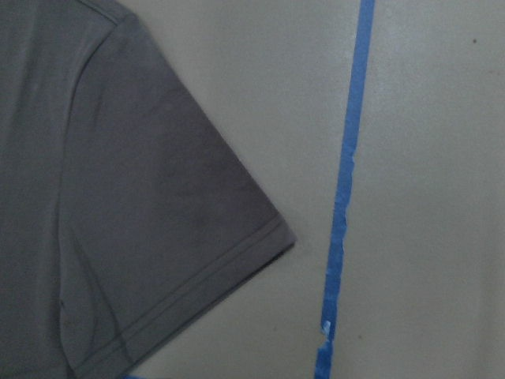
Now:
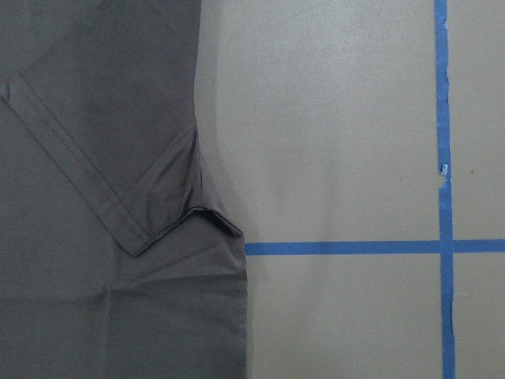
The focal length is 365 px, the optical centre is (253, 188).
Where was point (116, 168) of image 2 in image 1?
out of view
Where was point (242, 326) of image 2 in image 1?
out of view
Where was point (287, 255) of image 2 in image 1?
out of view
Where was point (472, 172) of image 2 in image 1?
[360, 336]
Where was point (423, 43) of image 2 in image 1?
[324, 176]
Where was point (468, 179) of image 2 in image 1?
[354, 344]
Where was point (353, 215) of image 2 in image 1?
[215, 361]
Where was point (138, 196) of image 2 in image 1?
out of view
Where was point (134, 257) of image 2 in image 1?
out of view
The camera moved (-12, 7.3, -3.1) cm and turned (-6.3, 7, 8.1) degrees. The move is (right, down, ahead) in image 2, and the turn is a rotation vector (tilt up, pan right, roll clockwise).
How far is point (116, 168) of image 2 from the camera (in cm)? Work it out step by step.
Match in image 1: out of view, so can't triangulate
Estimated depth ≈ 28.8 cm
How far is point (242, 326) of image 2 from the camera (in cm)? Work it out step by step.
Match in image 1: out of view, so can't triangulate
Estimated depth ≈ 28.3 cm
